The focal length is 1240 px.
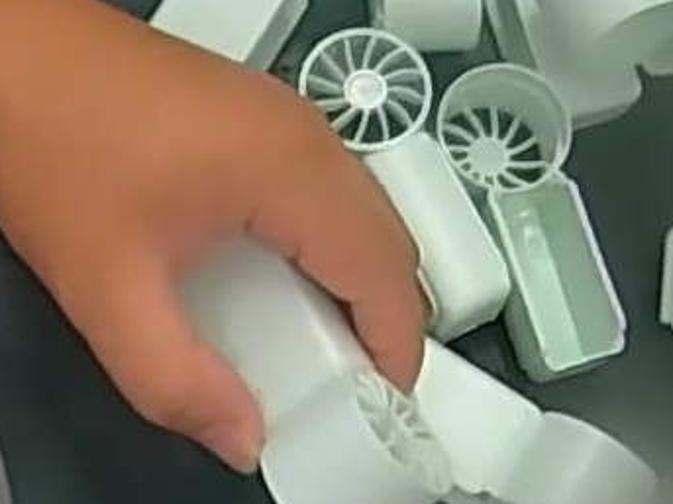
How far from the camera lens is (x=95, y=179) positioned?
0.968 feet

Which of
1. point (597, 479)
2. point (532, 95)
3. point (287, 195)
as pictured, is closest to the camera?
point (287, 195)

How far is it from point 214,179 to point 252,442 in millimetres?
66

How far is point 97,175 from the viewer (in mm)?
295

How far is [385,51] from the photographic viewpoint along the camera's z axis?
0.37 m

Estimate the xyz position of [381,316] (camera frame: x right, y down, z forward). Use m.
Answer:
(0.012, 0.017, 0.317)

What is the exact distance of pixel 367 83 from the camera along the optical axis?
366 millimetres

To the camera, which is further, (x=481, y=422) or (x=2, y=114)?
(x=481, y=422)

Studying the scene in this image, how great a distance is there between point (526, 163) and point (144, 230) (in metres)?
0.15

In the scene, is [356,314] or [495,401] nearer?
[356,314]

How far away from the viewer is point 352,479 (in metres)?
0.30

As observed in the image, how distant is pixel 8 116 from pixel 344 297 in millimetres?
92

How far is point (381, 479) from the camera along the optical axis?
0.29 meters

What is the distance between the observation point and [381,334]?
31.9 cm

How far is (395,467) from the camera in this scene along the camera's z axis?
0.29 meters

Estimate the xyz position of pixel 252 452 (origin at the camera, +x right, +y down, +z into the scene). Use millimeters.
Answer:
(-21, 49, 307)

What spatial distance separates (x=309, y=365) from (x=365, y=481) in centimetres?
3.5

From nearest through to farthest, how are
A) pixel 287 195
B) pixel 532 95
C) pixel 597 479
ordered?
pixel 287 195, pixel 597 479, pixel 532 95

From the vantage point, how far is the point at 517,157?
396 mm

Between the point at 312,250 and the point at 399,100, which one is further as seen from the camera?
the point at 399,100

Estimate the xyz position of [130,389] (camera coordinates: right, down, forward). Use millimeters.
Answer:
(-49, 33, 301)

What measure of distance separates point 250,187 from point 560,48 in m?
0.13

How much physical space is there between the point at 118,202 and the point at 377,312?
0.07 meters
